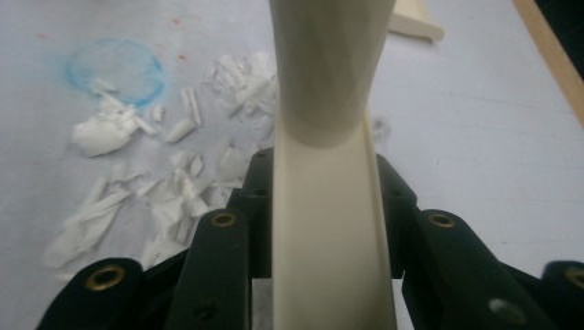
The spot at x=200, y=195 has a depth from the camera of 14.5 cm.
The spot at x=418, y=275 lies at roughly 6.8 cm from the camera.
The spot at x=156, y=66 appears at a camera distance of 17.0 cm.
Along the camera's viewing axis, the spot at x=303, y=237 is 7.5 cm out.
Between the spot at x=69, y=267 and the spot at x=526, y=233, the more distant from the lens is the spot at x=526, y=233.
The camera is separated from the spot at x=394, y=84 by 22.6 cm.
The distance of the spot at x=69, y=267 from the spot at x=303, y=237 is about 10.3 cm.
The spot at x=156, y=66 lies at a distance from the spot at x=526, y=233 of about 26.1 cm.
